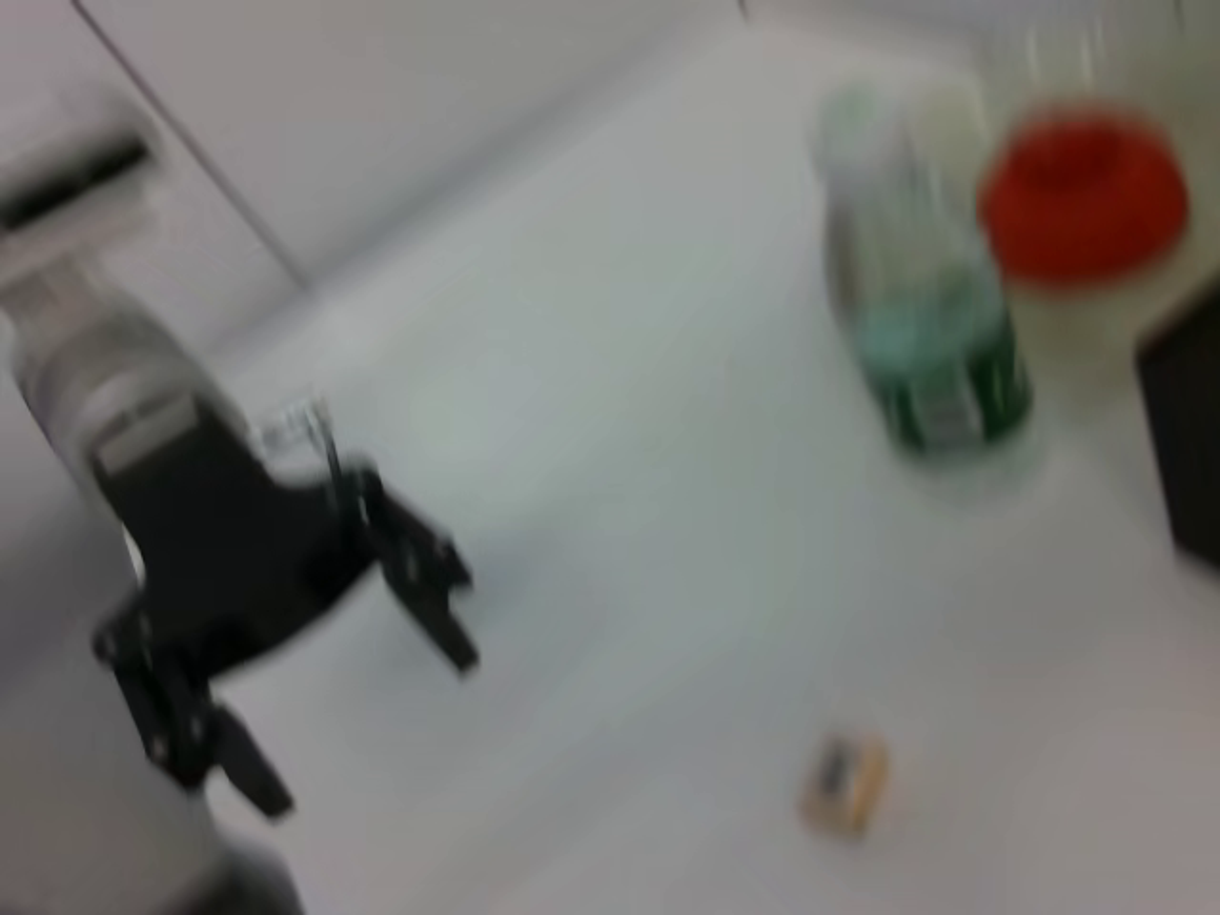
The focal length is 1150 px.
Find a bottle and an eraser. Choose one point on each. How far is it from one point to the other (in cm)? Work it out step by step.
Bottle: at (925, 325), depth ≈ 41.0 cm
Eraser: at (843, 786), depth ≈ 41.0 cm
Gap in the image plane ≈ 16.6 cm
Depth gap = 41.0 - 41.0 = 0.0 cm
Straight-line distance = sqrt(gap in the image plane^2 + depth gap^2) = sqrt(16.6^2 + 0.0^2) = 16.6 cm
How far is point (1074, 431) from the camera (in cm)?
49.0
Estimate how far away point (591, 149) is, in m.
0.875
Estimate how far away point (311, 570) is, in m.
0.367
